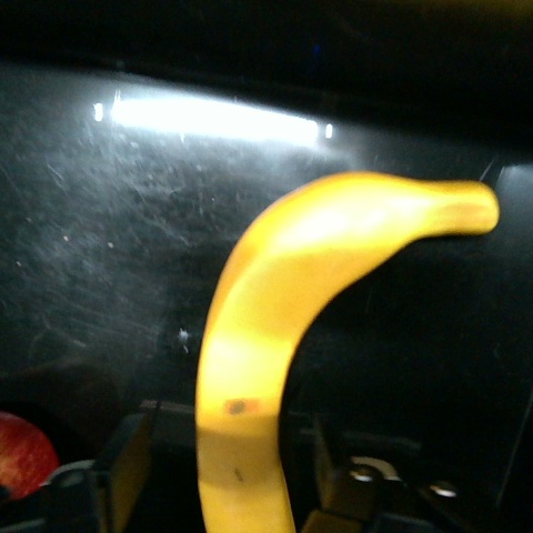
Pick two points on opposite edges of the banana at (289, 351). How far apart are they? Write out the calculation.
Physical size ~ 13.7 cm
Endpoints: (198, 490), (403, 178)
Apparent size = sqrt((403 - 198)**2 + (490 - 178)**2) = 373 px
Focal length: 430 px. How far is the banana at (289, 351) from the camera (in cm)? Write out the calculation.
Depth = focal length * physical size / apparent size = 430 * 13.7 / 373 = 15.8 cm
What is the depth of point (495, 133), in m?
0.16
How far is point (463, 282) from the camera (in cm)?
17.0
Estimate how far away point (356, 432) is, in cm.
18.6
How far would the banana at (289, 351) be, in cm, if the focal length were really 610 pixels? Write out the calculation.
Depth = focal length * physical size / apparent size = 610 * 13.7 / 373 = 22.4 cm
